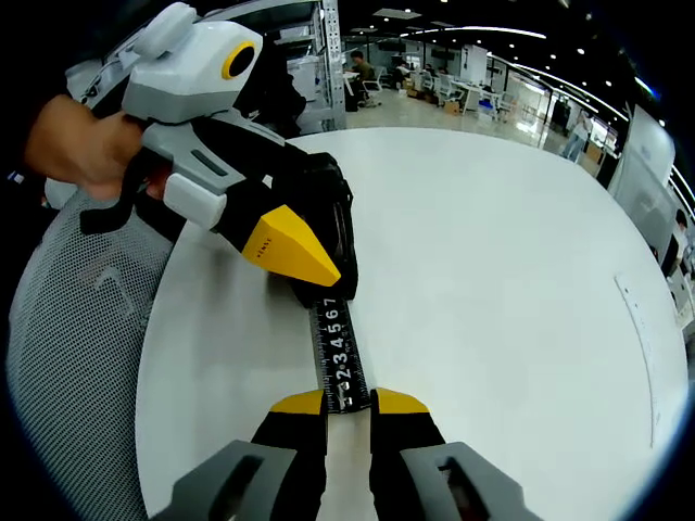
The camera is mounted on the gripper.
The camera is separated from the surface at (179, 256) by 21.4 cm.
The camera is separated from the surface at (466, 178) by 27.4 cm.
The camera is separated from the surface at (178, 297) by 17.7 cm.
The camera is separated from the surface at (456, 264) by 17.9 cm.
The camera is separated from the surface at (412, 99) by 335.8 cm.
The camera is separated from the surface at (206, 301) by 17.3 cm.
